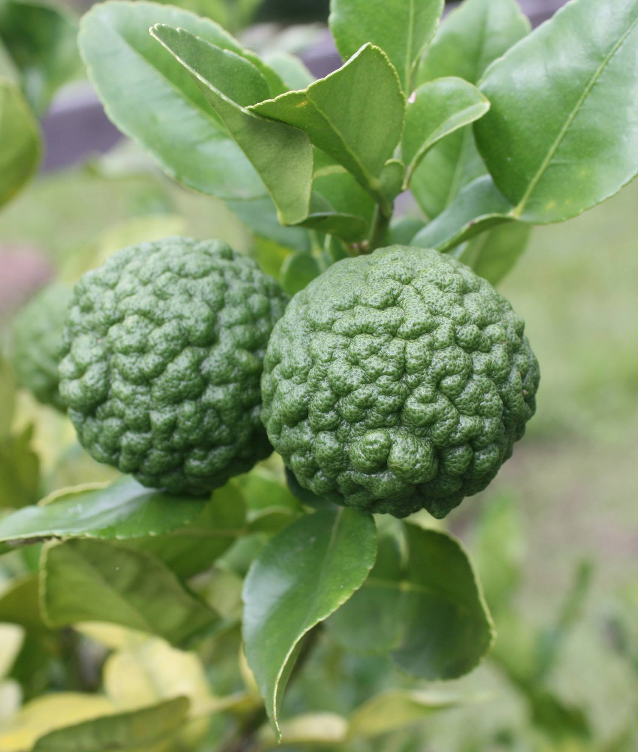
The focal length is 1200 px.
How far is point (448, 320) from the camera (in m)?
0.251
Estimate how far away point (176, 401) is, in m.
0.271
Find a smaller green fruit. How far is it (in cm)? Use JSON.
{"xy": [170, 361], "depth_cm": 27.0}
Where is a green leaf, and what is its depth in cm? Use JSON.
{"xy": [301, 589], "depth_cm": 27.6}
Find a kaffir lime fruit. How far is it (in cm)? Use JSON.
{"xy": [396, 383], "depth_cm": 25.0}
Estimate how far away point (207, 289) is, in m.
0.276
